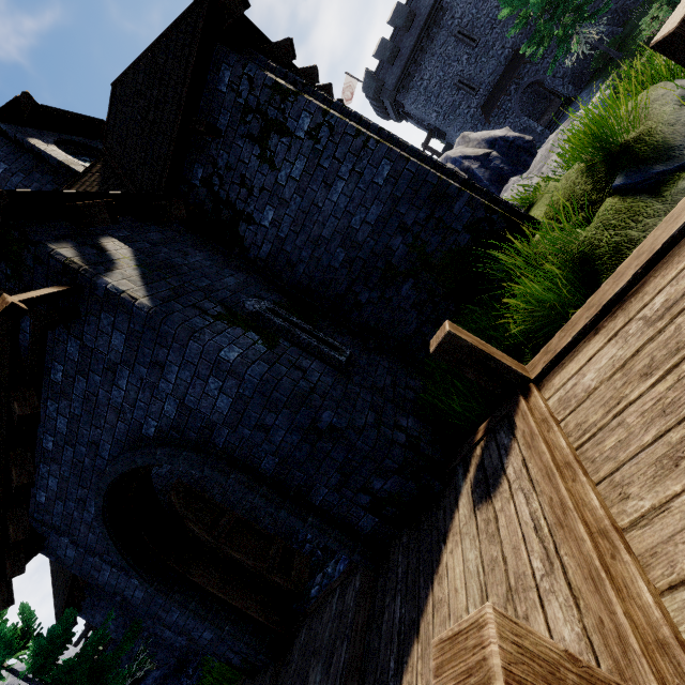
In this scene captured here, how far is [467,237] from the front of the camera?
18.5 ft

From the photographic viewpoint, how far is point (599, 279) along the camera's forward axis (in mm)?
3686

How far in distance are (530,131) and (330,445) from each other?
37352mm

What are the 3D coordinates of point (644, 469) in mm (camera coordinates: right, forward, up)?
(1840, 2084, -772)

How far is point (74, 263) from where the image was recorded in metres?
3.91

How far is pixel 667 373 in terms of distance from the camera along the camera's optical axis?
2.30 metres

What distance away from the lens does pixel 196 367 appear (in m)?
4.03

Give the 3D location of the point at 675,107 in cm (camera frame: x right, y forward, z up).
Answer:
(391, 402, 275)

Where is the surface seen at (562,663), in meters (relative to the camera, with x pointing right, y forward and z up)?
(0.70, 1.09, -1.02)

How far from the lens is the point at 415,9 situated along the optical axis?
1140 inches

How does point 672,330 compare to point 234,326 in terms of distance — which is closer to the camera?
point 672,330

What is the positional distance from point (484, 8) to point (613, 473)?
39.9m

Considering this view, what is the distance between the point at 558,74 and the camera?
28828mm

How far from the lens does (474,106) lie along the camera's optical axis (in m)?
30.9

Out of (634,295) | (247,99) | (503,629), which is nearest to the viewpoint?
(503,629)

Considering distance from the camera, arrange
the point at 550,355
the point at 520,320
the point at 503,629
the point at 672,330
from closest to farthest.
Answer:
the point at 503,629, the point at 672,330, the point at 550,355, the point at 520,320

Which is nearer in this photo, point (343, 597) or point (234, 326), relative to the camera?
point (234, 326)

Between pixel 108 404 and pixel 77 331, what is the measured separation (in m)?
1.08

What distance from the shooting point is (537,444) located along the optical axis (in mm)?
2818

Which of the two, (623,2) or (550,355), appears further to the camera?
(623,2)

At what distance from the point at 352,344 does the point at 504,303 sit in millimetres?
2526

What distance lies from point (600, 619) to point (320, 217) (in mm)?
5867

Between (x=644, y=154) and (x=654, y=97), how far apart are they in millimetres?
1131
